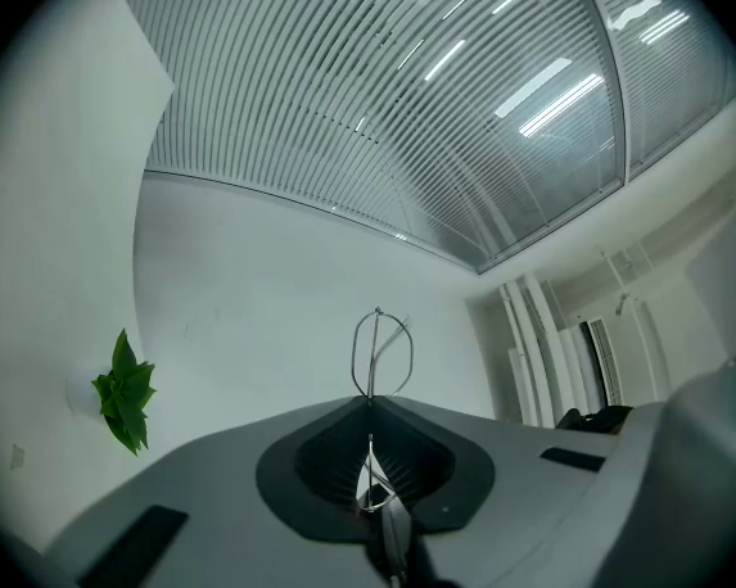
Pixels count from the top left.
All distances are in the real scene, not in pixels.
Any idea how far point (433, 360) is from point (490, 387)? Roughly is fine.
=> 80 centimeters
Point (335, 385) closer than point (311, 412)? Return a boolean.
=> false
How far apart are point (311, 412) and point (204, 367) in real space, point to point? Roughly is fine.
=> 62 centimeters
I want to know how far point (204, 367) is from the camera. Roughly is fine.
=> 46 centimeters
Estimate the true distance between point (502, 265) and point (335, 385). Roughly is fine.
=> 125 centimeters
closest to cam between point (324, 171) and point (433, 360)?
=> point (324, 171)
